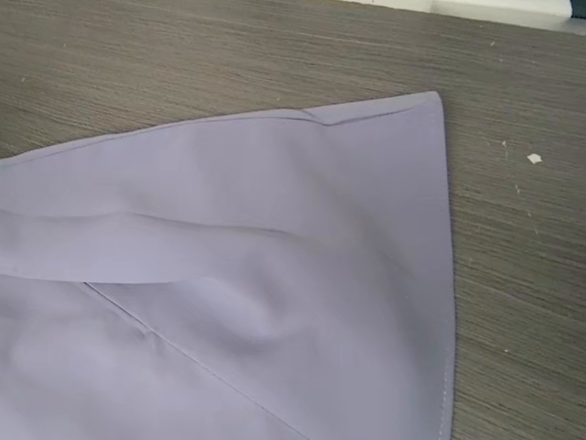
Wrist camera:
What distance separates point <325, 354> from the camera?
0.30 meters.
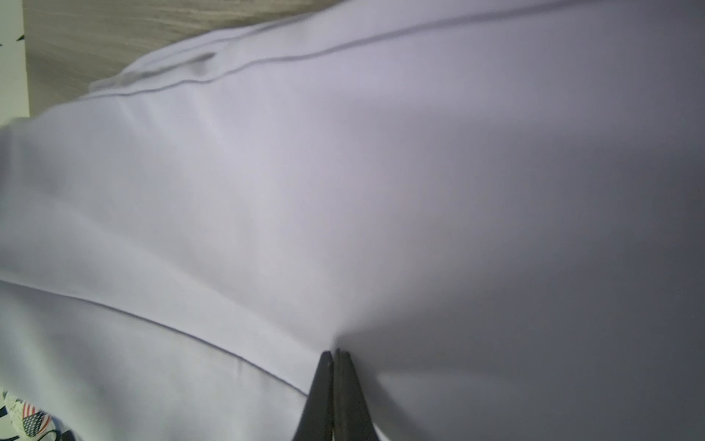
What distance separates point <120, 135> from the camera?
0.15 meters.
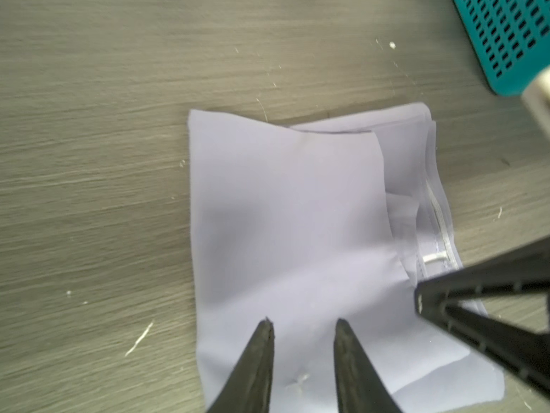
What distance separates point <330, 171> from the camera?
0.19 meters.
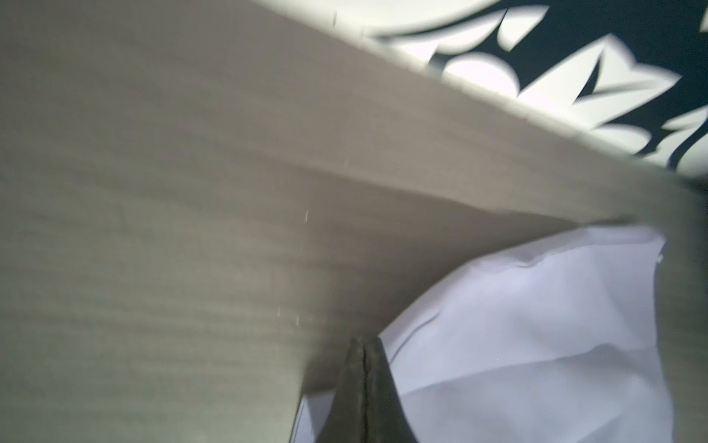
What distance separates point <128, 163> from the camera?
0.17 meters.
